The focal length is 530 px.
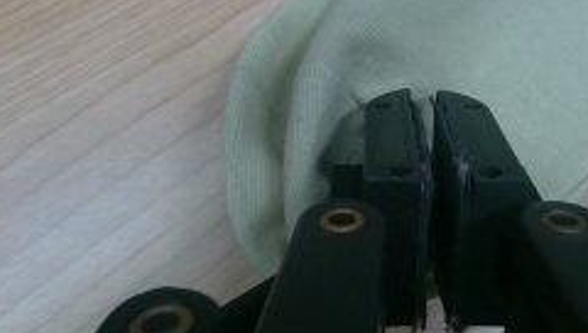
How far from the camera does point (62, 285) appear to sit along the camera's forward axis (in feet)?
0.36

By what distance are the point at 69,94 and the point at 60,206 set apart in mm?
25

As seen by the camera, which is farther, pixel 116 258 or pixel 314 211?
pixel 116 258

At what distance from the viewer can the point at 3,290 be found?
110 mm

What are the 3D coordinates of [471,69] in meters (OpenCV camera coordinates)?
(0.036, -0.020, 0.104)

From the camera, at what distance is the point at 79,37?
12.5 cm

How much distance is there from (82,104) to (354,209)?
0.07 meters

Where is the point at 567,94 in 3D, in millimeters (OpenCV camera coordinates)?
(57, -15, 103)

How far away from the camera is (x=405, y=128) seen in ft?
0.28

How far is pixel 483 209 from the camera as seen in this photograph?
0.234 feet

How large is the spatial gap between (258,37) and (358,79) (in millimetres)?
31

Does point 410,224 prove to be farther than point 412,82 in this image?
No

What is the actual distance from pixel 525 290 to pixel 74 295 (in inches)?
3.25

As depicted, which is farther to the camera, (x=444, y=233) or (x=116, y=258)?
(x=116, y=258)

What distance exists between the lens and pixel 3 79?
0.12 m

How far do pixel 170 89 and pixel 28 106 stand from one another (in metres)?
0.03

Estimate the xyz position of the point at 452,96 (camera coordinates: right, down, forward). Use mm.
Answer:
(29, -13, 93)

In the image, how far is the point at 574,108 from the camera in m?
0.10

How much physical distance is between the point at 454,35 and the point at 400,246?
5.2 centimetres

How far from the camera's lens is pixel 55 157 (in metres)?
0.12

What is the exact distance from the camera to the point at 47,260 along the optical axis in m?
0.11
